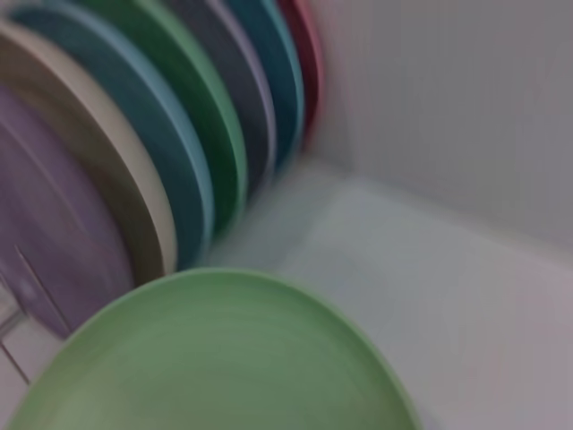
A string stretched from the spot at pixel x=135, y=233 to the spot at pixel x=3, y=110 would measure 89 millimeters.
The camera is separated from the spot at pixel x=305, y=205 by 451 millimeters.
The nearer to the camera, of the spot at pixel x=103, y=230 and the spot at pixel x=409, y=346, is the spot at pixel x=103, y=230.
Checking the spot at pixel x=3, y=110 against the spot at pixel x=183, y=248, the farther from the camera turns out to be the spot at pixel x=183, y=248.
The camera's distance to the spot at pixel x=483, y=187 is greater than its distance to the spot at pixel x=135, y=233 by 108 millimeters.
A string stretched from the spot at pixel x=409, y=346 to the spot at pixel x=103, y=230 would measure 202 millimeters.
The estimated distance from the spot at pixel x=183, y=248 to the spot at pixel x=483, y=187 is 229 millimeters.
